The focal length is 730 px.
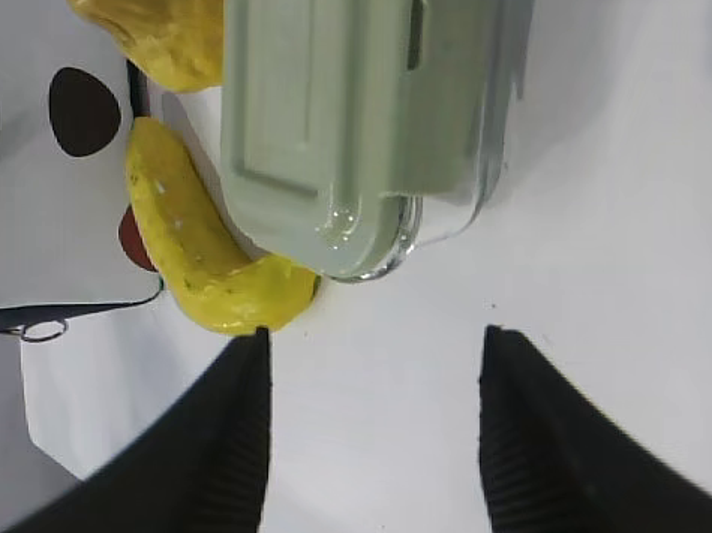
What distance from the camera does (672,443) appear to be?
0.20 m

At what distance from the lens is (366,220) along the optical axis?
20.1cm

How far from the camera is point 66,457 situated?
2.421 feet

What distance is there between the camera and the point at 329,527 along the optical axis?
0.35m

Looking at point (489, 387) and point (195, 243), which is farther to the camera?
point (195, 243)

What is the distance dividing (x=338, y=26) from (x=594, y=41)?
2.83 inches

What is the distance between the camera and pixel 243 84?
0.24 metres

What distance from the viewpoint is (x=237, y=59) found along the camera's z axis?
0.24m

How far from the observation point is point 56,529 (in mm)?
70

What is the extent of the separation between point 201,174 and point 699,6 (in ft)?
0.98

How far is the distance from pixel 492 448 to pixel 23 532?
6.4 cm

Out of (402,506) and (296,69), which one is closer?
(296,69)

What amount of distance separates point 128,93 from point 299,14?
288mm

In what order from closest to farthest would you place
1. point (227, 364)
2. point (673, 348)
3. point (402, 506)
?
1. point (227, 364)
2. point (673, 348)
3. point (402, 506)

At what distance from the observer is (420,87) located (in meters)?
0.19

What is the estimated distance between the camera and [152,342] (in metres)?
0.51

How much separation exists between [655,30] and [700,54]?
14 mm

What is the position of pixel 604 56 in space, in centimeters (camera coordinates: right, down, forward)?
(6.9, -5.8, 19.9)

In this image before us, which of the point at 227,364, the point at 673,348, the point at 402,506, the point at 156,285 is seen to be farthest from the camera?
the point at 156,285

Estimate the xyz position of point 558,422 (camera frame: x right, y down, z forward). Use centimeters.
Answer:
(2.4, 1.9, 8.8)

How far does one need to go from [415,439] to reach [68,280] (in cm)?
26.0

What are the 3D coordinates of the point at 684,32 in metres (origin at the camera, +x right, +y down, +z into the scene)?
(0.082, -0.059, 0.180)

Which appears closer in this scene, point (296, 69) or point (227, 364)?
point (227, 364)
